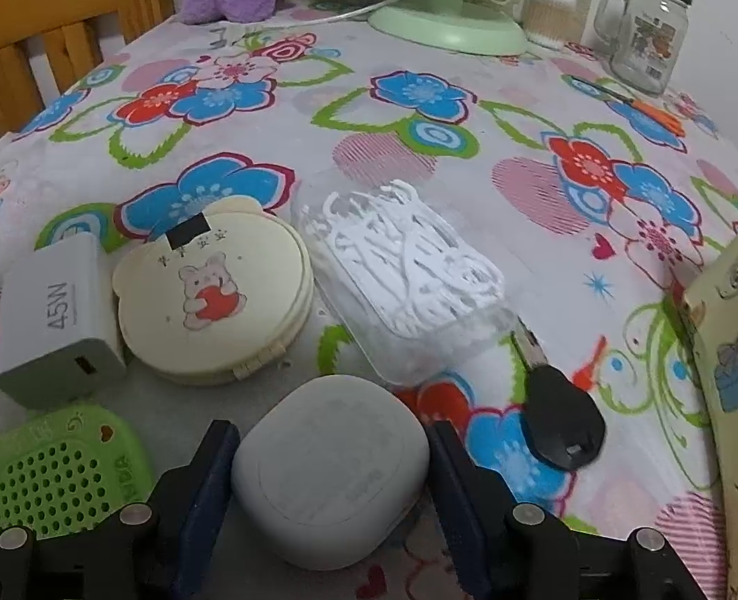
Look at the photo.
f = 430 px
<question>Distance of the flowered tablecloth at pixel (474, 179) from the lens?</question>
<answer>roughly 0.215 meters</answer>
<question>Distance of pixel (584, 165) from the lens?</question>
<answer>roughly 0.242 meters</answer>
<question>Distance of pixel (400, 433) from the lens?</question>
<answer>roughly 0.106 meters</answer>
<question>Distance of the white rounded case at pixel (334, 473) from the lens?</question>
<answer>roughly 0.097 meters</answer>
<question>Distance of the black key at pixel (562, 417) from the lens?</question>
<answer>roughly 0.133 meters</answer>
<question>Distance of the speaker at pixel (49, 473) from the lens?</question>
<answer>roughly 0.097 meters</answer>
